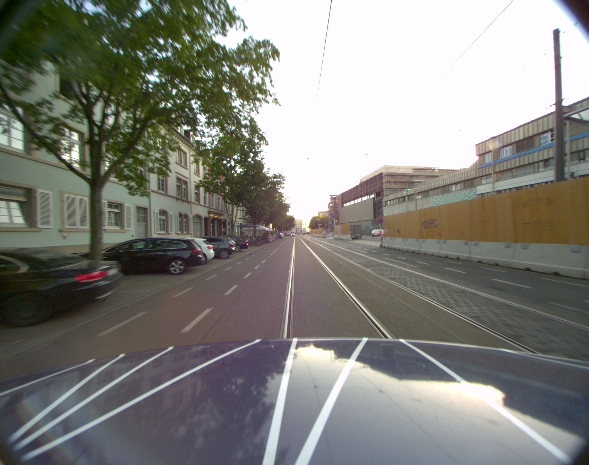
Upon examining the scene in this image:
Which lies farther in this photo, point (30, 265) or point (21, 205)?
point (21, 205)

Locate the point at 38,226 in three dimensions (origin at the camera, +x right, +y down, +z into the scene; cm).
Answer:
(-1064, -33, 855)

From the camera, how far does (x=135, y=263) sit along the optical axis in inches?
305

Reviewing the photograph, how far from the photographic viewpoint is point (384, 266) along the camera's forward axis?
9670mm

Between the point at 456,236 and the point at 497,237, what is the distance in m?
2.26

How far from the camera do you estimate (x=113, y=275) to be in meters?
5.05

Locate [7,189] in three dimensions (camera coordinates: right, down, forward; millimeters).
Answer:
(-10771, -1689, 7731)

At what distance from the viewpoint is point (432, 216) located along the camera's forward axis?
12805 millimetres

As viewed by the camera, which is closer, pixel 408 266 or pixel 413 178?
pixel 408 266

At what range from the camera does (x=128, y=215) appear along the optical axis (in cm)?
1315

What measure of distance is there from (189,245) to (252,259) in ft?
18.4

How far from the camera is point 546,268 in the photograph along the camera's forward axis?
697cm

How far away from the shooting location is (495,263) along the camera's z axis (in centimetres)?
872

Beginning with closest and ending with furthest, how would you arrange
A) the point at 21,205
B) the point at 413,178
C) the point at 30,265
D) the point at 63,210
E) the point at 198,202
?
the point at 30,265
the point at 21,205
the point at 63,210
the point at 198,202
the point at 413,178

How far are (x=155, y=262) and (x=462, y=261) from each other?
14.0 m

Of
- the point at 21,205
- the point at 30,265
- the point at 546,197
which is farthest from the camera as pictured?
the point at 21,205

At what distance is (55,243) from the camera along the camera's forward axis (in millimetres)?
9202

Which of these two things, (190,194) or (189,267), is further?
(190,194)

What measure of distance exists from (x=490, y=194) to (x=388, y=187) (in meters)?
29.5

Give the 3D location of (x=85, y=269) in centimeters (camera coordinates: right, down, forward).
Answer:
(-456, 76, 449)

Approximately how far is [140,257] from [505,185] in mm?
45885

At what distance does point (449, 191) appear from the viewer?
4175 centimetres

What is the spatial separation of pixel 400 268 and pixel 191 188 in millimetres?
20632
